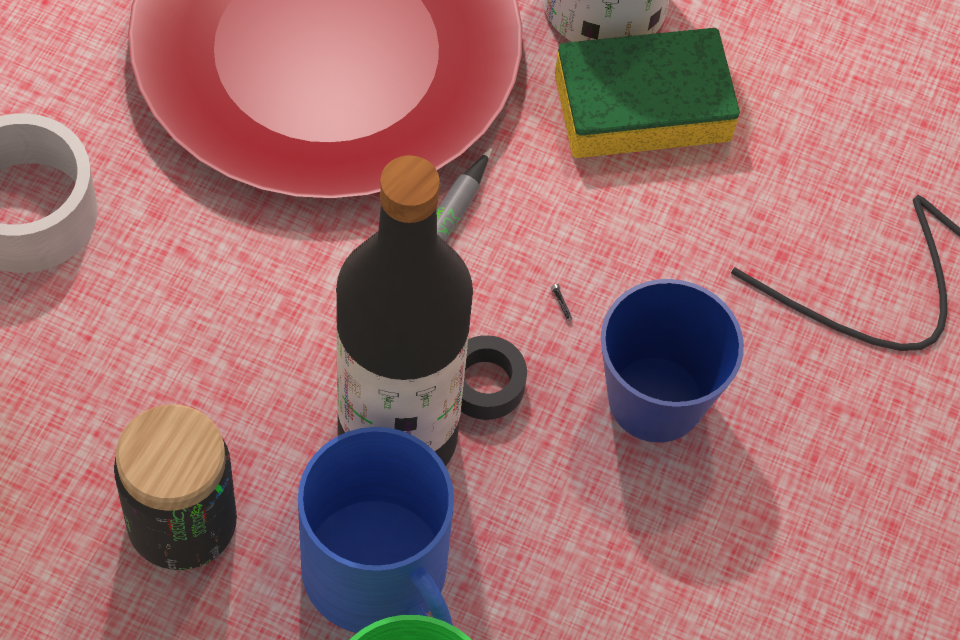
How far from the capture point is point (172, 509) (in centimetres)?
123.5

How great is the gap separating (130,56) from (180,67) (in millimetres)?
35

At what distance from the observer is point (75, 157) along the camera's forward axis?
1394 mm

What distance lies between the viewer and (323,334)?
1397 mm

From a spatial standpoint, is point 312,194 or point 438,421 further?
point 312,194

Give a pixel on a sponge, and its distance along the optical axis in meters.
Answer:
(646, 92), 1.458 meters

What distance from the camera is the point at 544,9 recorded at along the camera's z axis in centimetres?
152.9

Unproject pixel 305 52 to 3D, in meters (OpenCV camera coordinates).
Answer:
(-0.120, -0.185, 1.495)

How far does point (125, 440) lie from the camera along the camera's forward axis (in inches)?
48.86

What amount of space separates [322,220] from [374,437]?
0.228 meters

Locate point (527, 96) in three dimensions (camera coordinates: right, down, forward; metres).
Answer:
(0.033, -0.154, 1.493)

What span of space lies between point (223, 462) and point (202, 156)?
26.8 cm

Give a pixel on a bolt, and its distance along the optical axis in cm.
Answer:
(561, 301), 141.3 cm

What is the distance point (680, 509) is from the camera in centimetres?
135.3

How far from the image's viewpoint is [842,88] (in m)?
1.511

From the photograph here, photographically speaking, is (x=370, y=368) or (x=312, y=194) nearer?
(x=370, y=368)

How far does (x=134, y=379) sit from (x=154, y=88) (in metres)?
0.208

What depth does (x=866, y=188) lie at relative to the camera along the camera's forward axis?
1473 mm

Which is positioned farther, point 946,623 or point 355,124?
point 355,124
